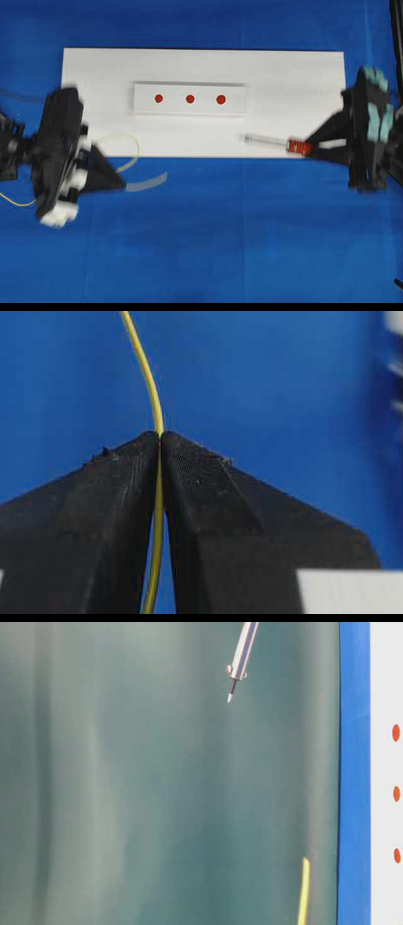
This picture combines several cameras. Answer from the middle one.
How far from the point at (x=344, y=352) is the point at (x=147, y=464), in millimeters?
312 millimeters
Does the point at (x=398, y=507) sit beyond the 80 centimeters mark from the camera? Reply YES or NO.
NO
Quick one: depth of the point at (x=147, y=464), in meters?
Approximately 0.134 meters.
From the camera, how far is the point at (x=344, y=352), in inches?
It's roughly 16.5 inches from the lens.
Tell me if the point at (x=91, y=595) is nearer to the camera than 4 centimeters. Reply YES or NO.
NO
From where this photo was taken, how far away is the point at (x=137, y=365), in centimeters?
Its depth is about 36.3 centimeters.
